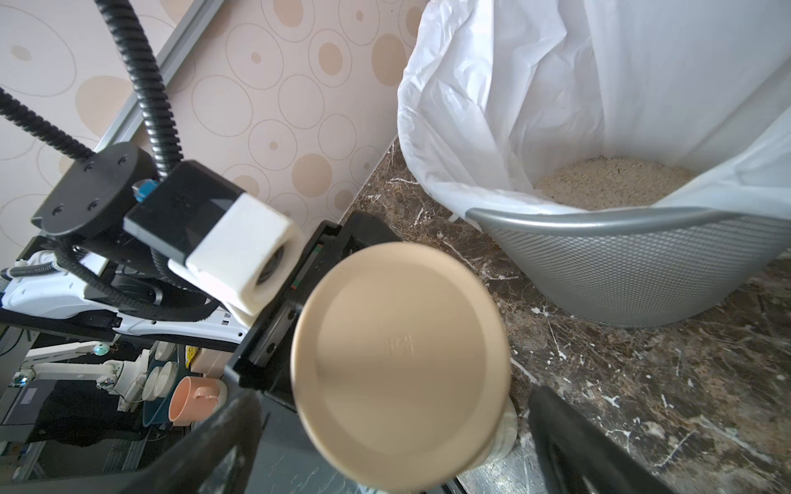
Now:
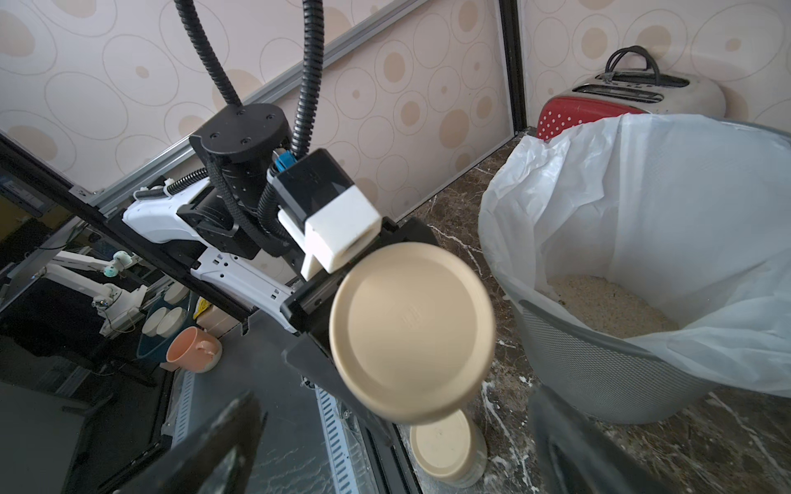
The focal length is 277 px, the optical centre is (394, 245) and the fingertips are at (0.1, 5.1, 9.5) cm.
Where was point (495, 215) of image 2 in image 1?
[421, 113]
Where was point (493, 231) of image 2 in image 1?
[423, 136]
